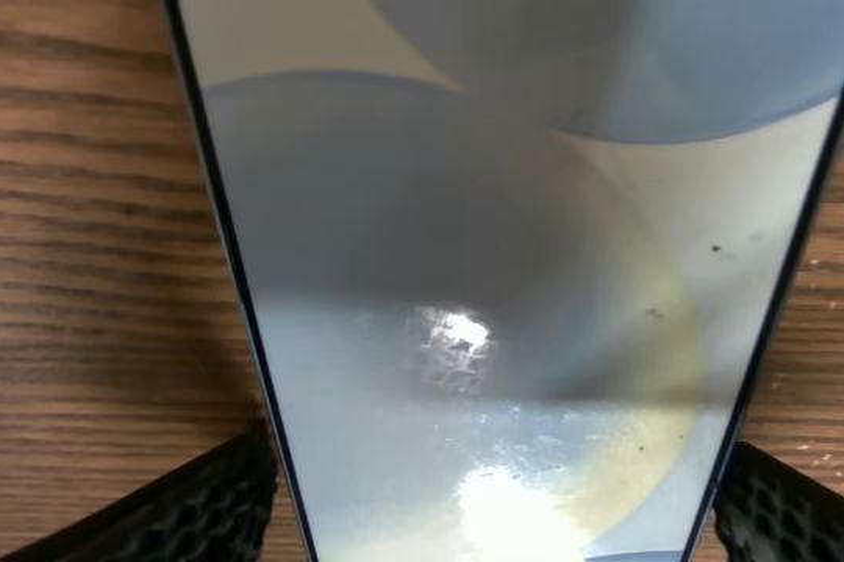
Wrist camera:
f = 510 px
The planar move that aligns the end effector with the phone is 4 millimetres right and 55 millimetres up.
